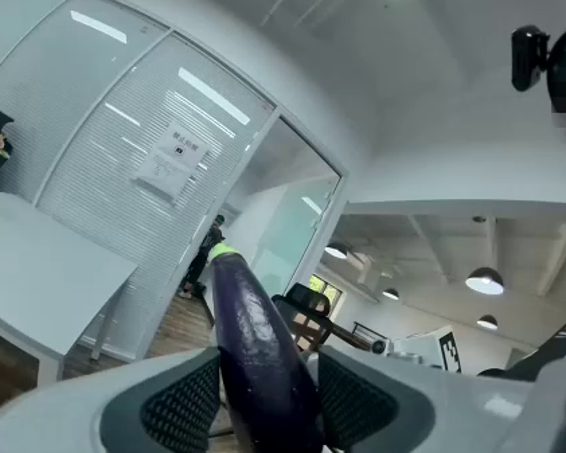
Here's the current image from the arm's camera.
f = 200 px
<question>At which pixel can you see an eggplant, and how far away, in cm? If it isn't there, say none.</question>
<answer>257,358, 9 cm</answer>
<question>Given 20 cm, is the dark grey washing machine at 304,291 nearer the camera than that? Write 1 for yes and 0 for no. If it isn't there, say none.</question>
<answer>none</answer>
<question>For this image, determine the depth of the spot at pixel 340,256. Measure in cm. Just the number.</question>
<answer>508</answer>
